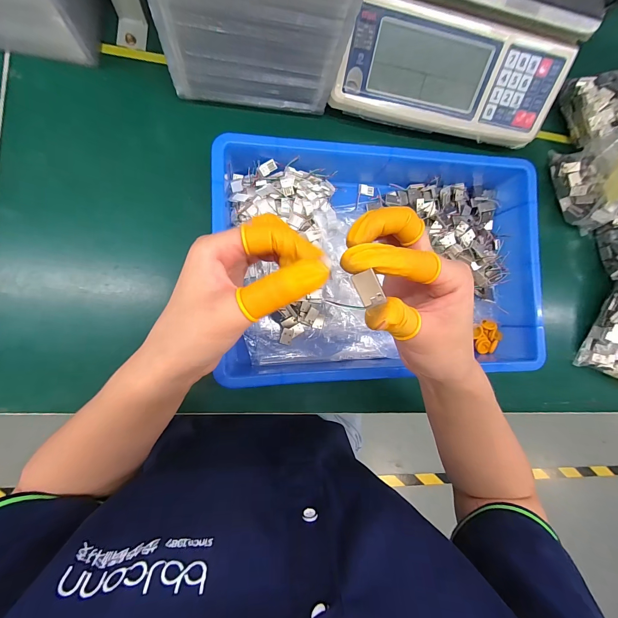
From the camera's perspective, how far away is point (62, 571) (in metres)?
0.162

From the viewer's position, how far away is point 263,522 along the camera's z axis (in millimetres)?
197

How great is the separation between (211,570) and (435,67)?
1.627 feet

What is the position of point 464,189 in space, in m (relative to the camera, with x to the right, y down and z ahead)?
(0.197, -0.152, 0.385)

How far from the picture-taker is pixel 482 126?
1.238 ft

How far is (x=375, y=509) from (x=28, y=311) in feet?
1.238

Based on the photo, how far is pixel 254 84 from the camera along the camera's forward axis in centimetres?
31.9

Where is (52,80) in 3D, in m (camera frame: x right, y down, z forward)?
(-0.274, -0.244, 0.323)

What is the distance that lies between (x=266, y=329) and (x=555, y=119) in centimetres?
52.1

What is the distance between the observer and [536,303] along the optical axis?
1.145 ft

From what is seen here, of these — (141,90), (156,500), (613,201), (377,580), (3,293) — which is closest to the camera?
(377,580)

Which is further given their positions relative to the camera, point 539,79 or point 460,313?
point 539,79

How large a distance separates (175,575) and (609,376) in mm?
565

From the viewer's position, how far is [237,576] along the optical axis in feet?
0.544

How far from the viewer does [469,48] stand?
0.336 m

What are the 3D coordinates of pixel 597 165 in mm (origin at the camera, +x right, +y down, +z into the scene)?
(390, -194, 408)

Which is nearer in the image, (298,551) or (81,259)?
(298,551)

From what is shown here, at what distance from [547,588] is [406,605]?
0.116 metres

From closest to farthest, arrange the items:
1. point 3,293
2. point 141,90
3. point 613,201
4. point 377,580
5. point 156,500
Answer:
point 377,580 → point 156,500 → point 3,293 → point 141,90 → point 613,201

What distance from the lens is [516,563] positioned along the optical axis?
0.734ft

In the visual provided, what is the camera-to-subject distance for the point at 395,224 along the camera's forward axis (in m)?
0.182

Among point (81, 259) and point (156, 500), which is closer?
point (156, 500)

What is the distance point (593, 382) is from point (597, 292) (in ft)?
0.422
